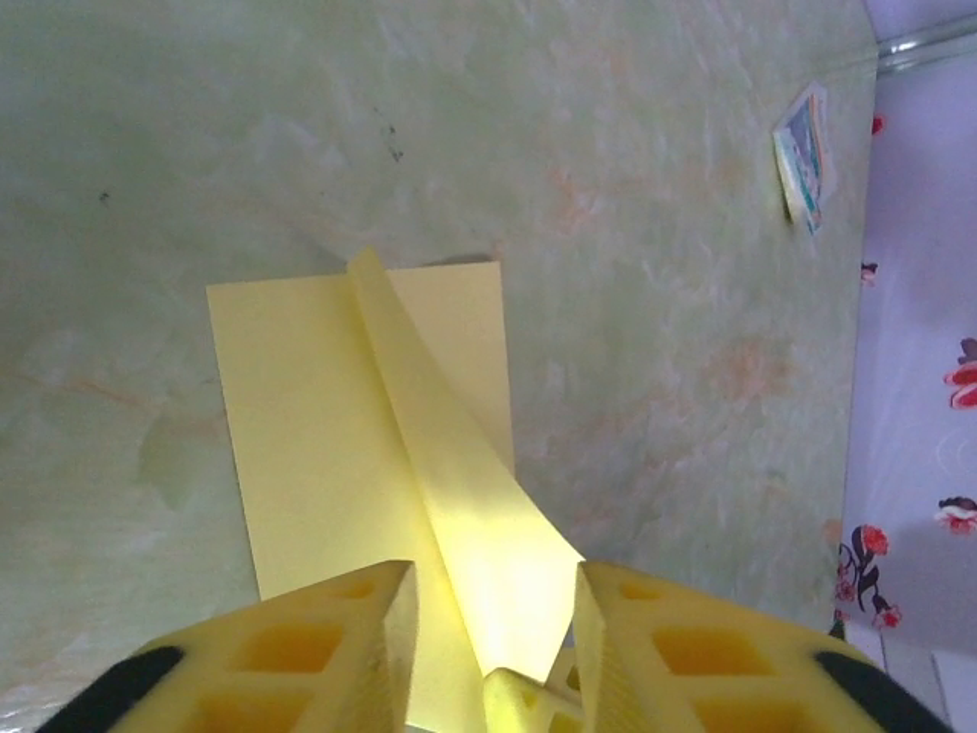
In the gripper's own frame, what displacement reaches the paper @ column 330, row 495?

Left 45 millimeters, down 38 millimeters and forward 56 millimeters

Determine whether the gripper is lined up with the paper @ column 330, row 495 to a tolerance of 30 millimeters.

No

